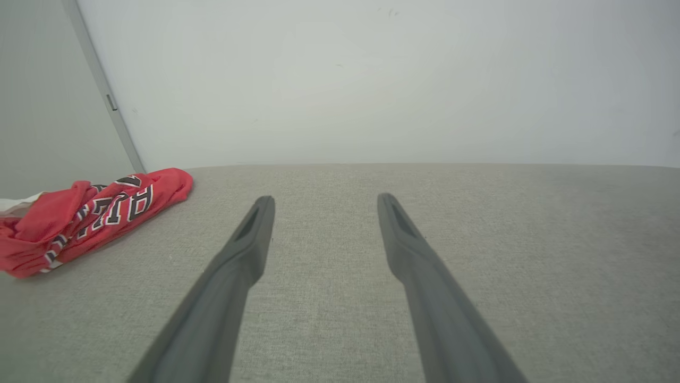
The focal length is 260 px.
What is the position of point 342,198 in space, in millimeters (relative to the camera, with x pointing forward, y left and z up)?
(365, -4, -22)

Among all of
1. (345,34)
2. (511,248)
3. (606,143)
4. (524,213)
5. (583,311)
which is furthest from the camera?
(606,143)

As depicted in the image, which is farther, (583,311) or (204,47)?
(204,47)

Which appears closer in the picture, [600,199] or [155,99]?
[600,199]

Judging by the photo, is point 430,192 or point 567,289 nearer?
point 567,289

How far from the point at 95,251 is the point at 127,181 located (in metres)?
0.097

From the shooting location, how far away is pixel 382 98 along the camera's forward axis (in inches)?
23.56

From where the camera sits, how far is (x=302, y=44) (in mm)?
555

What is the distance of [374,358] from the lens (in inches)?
7.35

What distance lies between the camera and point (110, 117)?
2.001ft

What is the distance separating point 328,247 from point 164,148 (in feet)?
2.075

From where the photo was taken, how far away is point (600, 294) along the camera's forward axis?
0.717 feet

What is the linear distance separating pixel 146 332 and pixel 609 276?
41.8 centimetres

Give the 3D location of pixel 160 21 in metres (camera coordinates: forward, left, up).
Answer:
(0.540, 0.386, 0.348)

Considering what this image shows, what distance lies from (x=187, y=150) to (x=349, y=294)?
0.643 metres

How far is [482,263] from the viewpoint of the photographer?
0.833ft

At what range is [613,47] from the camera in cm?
52.5

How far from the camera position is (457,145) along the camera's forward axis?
64.2 cm

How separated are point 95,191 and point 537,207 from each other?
1.894 feet

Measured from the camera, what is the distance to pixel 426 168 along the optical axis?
0.460m

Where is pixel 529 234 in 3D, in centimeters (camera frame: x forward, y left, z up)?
(28.7, -21.3, -5.8)

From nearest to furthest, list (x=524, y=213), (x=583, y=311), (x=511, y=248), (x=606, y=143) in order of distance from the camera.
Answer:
(x=583, y=311)
(x=511, y=248)
(x=524, y=213)
(x=606, y=143)

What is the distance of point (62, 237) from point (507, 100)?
0.793 meters
